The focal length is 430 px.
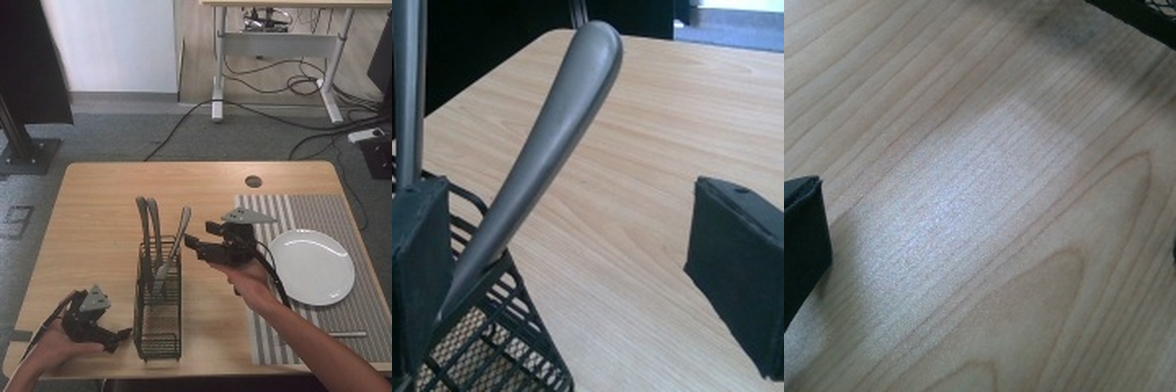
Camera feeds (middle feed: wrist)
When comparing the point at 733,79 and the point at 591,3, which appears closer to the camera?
the point at 733,79

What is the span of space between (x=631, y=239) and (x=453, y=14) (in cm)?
116.8

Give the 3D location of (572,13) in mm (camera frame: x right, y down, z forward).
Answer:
(-59, -653, 1508)

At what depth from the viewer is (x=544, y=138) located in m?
0.118

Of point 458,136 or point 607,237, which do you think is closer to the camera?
point 607,237

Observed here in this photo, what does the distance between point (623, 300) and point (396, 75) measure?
0.189 meters

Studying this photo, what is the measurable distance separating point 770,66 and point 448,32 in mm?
1064

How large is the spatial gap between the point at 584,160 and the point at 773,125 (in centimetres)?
15.4

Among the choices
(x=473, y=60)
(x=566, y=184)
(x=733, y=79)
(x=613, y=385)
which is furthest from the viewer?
(x=473, y=60)

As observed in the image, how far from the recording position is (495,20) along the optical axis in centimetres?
135.4

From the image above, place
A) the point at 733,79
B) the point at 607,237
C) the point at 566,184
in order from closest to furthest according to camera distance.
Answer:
1. the point at 607,237
2. the point at 566,184
3. the point at 733,79

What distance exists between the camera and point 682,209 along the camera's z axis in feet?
1.030

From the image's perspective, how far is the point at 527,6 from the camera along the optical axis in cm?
142.3

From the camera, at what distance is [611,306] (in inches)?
10.53

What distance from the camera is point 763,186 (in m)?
0.317

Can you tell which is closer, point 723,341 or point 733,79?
point 723,341

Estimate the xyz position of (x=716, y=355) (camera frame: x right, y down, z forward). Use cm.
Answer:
(6.6, 8.3, 23.7)

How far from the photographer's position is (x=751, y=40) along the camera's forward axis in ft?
5.574

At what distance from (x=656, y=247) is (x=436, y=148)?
26.2 centimetres

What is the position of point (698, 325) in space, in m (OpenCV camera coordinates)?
(0.060, 0.072, 0.250)

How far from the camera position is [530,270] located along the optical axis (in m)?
0.297

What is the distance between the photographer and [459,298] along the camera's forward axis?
0.415 ft

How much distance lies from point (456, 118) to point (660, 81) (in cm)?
22.7
